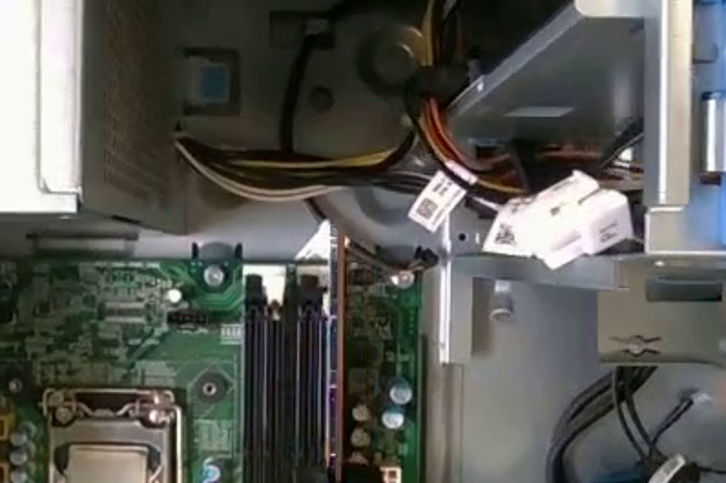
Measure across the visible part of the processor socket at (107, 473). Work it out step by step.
True size: about 4.9 cm
Edge pixels: (50, 475), (179, 471)
Size in the image = sqrt((179 - 50)^2 + (475 - 471)^2) = 129 px
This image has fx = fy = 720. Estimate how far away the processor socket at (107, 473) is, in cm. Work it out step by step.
Depth = focal length * true size / size in the image = 720 * 4.9 / 129 = 27.3 cm
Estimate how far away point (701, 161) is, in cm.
13.2
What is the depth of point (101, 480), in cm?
27.3
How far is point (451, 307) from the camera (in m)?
0.282
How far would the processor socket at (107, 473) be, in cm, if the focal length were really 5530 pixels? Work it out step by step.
Depth = focal length * true size / size in the image = 5530 * 4.9 / 129 = 210.1 cm
